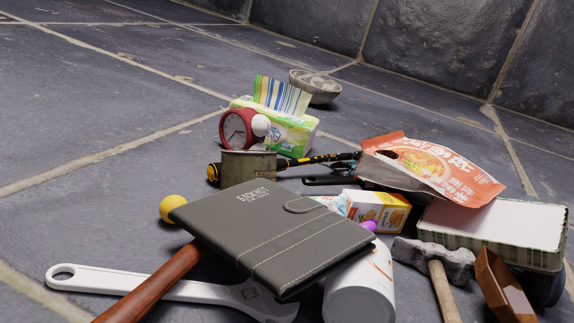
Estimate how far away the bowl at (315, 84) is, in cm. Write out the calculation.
Opposite edges: (289, 72), (340, 92)
Actual span ≈ 18.1 cm
Span in the image = √((340 - 289)² + (92 - 72)²) = 55 px
Focal length ≈ 410 px
Distance = focal length × actual span / span in the image = 410 × 18.1 / 55 = 134.9 cm
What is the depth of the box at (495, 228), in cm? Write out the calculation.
Opposite edges: (416, 223), (566, 242)
Actual span ≈ 24.0 cm
Span in the image = √((566 - 416)² + (242 - 223)²) = 151 px
Distance = focal length × actual span / span in the image = 410 × 24.0 / 151 = 65.2 cm
